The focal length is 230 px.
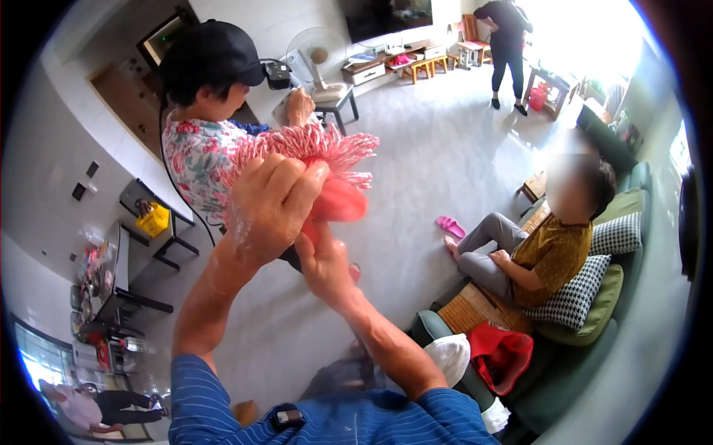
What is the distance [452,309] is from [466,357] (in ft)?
1.14

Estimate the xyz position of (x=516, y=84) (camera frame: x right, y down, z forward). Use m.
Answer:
(1.639, -1.340, 1.446)

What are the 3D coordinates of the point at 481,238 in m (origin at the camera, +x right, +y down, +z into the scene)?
(0.745, 0.089, 1.118)

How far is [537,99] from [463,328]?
253.0 cm

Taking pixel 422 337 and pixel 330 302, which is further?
pixel 422 337

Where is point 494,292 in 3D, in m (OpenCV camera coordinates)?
(0.662, 0.315, 0.842)

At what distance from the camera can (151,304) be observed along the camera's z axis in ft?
6.50

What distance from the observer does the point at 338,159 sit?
0.24 meters

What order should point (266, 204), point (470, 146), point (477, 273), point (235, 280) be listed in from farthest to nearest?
point (470, 146), point (477, 273), point (235, 280), point (266, 204)

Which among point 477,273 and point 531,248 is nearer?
point 531,248

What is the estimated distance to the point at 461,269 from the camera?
3.150ft

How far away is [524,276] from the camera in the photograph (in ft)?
2.24

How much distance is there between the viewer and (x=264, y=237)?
0.18m

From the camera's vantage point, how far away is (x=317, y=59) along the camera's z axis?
136.2 centimetres

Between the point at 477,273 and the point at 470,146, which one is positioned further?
the point at 470,146

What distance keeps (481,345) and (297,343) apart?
1.09 meters

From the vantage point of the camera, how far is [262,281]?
1.41m

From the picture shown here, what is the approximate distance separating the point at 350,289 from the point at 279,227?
0.18m

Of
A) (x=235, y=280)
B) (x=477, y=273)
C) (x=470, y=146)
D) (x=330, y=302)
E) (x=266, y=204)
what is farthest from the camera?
(x=470, y=146)

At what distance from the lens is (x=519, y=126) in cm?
171.2

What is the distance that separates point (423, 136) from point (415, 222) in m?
0.89

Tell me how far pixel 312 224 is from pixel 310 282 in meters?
0.08

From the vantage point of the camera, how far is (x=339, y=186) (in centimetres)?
25.7
